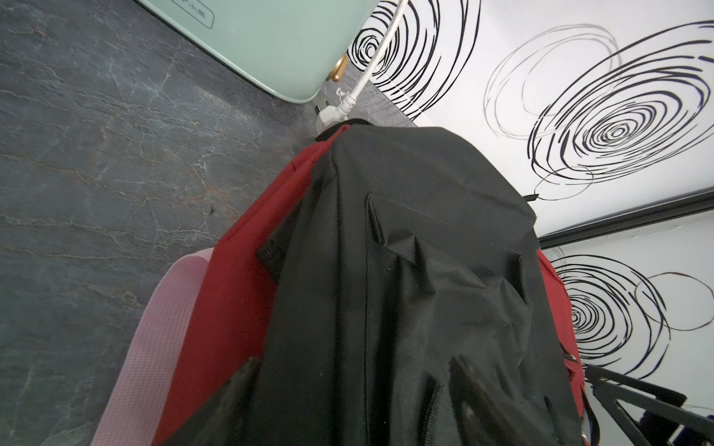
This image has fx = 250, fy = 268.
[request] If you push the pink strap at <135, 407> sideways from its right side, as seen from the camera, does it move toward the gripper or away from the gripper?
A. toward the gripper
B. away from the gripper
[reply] B
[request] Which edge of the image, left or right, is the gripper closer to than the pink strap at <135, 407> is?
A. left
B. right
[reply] B
